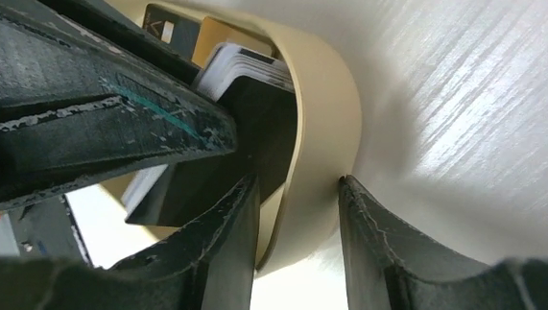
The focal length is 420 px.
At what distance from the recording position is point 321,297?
0.18 m

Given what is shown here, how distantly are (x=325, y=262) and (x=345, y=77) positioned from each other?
78 mm

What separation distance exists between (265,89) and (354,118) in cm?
3.4

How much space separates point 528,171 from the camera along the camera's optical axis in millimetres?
120

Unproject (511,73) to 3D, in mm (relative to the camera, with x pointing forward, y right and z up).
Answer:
(122, 73, 25)

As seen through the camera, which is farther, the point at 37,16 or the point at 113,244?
the point at 113,244

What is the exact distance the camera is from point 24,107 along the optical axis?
0.12 m

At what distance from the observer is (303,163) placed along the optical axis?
12.7 centimetres

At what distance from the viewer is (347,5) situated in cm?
16.1

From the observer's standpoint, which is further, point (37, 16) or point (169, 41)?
point (169, 41)

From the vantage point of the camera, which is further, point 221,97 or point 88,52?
point 221,97

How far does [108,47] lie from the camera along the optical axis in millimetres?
119

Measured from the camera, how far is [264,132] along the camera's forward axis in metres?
0.15

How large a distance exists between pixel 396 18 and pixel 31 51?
0.383ft

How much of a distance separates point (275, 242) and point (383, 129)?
6.0cm

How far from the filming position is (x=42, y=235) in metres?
0.39

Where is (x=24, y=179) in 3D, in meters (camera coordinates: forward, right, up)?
(0.131, -0.075, -0.007)

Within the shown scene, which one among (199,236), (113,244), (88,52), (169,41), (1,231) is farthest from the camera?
(1,231)

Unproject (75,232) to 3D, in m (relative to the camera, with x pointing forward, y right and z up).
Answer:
(0.347, -0.159, -0.062)

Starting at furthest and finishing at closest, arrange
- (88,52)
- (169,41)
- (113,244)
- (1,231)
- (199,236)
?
1. (1,231)
2. (113,244)
3. (169,41)
4. (88,52)
5. (199,236)

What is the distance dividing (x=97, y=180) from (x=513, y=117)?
13.0 cm

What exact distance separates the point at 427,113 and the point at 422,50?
0.073 feet

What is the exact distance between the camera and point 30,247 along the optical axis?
405 millimetres
